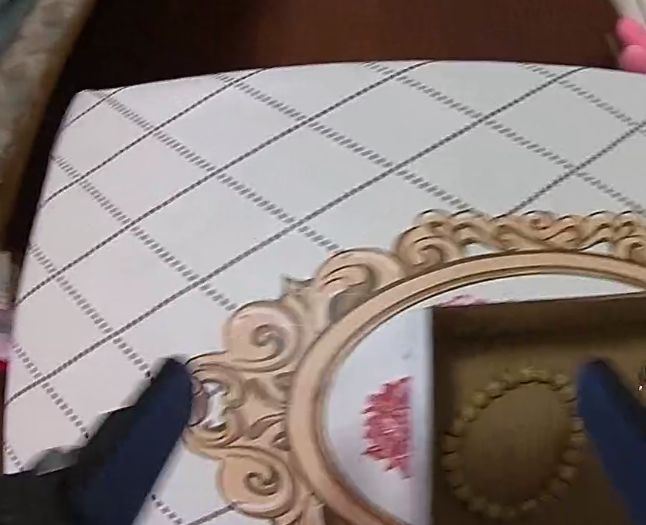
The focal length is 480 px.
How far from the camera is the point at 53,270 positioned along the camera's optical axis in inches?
10.75

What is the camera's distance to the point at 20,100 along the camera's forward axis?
386mm

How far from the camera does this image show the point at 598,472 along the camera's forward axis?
19.0 centimetres

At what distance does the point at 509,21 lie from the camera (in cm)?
81.8

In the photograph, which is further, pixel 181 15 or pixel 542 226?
pixel 181 15

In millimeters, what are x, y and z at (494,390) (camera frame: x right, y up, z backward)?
(79, -62, -209)

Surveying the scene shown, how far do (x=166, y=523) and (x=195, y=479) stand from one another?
3.3 cm

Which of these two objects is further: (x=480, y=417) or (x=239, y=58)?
(x=239, y=58)

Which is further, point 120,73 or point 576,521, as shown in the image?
point 120,73

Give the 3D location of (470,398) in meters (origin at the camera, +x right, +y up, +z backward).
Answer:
(0.068, -0.065, -0.210)

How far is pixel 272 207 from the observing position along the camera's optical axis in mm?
262

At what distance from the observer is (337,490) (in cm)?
21.2

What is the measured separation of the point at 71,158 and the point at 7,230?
0.182 m

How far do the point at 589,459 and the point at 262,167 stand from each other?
23.9 cm

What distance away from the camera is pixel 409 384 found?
22.2cm

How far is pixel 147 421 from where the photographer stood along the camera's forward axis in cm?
9.3

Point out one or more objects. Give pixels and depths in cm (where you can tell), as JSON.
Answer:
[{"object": "wooden bead bracelet", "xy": [508, 441]}, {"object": "ornate oval mirror", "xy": [303, 395]}, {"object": "white diamond-pattern cloth", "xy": [303, 178], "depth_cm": 26.5}]

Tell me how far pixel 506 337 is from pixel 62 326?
0.252m
